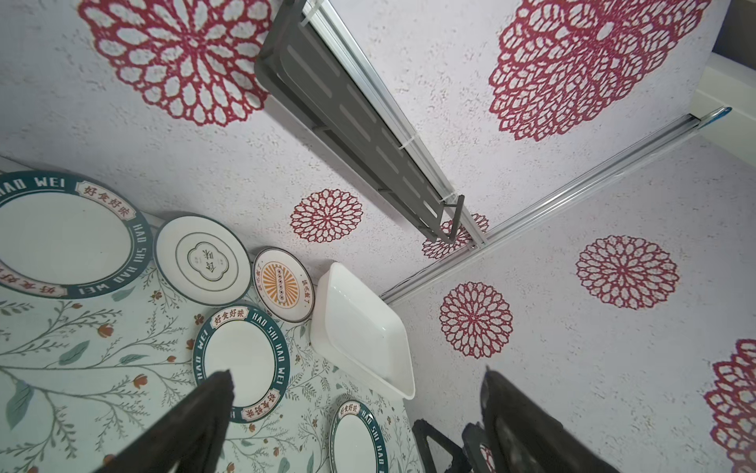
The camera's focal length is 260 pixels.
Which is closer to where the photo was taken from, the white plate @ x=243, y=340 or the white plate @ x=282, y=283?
The white plate @ x=243, y=340.
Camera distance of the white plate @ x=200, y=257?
Approx. 488 millimetres.
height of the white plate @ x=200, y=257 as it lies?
Approx. 17 millimetres.
